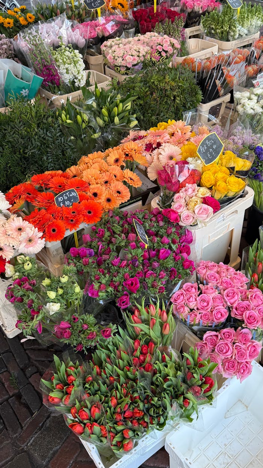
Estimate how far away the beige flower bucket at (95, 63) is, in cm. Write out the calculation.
Edges: (101, 54), (101, 73)
Real size ≈ 18.9 cm
Size in the image = 73 - 54 = 19 px
Focal length ≈ 340 px
Depth = focal length · real size / size in the image = 340 · 18.9 / 19 = 338.2 cm
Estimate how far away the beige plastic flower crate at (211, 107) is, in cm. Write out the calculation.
Edges: (197, 111), (230, 99)
Real size ≈ 28.6 cm
Size in the image = √((230 - 197)² + (111 - 99)²) = 35 px
Depth = focal length · real size / size in the image = 340 · 28.6 / 35 = 277.8 cm
